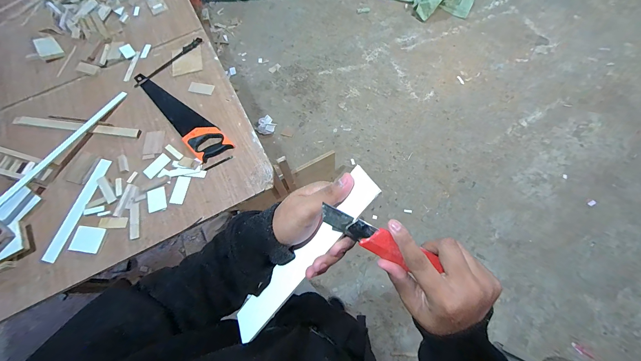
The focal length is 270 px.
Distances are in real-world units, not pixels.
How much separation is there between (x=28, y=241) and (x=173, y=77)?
0.719 metres

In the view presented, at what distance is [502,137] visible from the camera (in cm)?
170.1

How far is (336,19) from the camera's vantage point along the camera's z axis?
2.191 metres

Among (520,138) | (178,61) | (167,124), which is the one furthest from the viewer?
(520,138)

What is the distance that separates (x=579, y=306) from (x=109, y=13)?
262.6 centimetres

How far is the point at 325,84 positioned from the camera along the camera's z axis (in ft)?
6.358

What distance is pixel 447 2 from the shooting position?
7.107 ft

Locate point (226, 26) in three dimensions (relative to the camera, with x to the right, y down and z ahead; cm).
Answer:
(-77.5, -126.3, 221.2)

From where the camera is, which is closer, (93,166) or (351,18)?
(93,166)

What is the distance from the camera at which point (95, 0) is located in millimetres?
1225

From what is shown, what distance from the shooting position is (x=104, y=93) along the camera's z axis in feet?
3.370

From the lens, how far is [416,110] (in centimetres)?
183.0

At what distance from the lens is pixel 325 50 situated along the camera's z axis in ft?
6.750

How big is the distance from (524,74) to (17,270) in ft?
9.299

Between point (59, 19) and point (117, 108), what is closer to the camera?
point (117, 108)

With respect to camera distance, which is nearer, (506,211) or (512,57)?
(506,211)

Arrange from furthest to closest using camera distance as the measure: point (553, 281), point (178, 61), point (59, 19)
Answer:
point (553, 281)
point (59, 19)
point (178, 61)

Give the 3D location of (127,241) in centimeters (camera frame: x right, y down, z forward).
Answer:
(-59.3, 18.9, 83.0)

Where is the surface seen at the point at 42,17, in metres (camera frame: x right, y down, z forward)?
(-1.247, -0.730, 1.208)

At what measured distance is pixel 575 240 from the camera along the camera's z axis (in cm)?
144.5

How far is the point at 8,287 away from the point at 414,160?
1.826 meters

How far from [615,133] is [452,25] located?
4.281ft

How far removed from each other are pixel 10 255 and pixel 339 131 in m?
1.555
